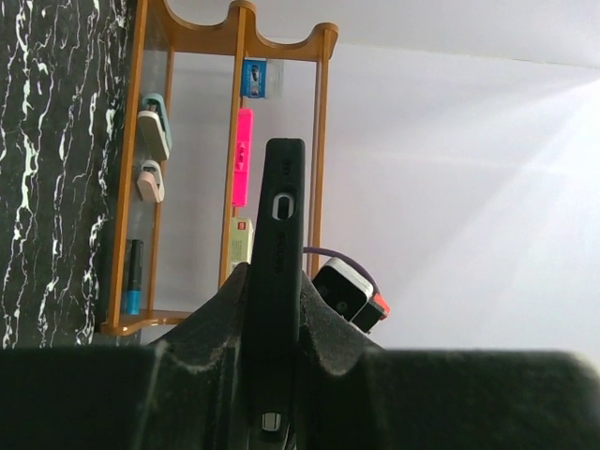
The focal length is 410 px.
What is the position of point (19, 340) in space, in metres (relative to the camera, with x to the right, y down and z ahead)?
(-0.247, 0.102, 0.339)

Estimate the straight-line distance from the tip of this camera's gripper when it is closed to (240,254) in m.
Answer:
0.471

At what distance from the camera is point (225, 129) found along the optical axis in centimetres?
80.1

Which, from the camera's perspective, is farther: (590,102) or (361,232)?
(590,102)

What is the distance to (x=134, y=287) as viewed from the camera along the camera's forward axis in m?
0.553

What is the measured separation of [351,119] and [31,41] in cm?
60.1

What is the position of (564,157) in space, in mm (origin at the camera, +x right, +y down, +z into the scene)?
(538, -138, 848)

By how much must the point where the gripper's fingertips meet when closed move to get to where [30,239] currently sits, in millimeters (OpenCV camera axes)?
(-231, -6, 199)

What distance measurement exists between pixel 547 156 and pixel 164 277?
802 mm

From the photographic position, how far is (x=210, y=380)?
2.00 inches

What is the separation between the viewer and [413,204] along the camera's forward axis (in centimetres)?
81.6

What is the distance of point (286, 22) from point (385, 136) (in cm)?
29.3

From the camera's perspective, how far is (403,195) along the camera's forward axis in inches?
32.17

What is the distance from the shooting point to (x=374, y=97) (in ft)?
2.758

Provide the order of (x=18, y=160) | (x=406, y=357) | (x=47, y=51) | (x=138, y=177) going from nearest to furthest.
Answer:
(x=406, y=357) → (x=18, y=160) → (x=47, y=51) → (x=138, y=177)

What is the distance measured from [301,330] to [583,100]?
39.99 inches

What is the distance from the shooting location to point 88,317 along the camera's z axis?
48.2 centimetres

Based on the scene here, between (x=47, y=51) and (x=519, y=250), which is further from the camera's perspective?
(x=519, y=250)

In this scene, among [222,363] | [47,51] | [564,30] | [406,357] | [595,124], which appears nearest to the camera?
[406,357]

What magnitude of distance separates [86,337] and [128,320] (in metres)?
0.075

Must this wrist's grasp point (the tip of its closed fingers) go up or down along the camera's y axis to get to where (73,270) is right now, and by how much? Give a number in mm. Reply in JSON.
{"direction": "down", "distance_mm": 31}

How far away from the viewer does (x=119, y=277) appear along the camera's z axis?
0.510 metres

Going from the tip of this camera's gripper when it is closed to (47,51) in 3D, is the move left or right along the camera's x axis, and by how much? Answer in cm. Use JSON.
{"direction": "left", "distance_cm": 22.1}

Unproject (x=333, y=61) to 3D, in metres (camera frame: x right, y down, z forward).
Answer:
(0.068, -0.338, 0.844)

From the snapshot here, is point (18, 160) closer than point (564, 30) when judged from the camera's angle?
Yes

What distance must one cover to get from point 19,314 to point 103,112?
0.267m

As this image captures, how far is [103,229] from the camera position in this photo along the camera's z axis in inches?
20.12
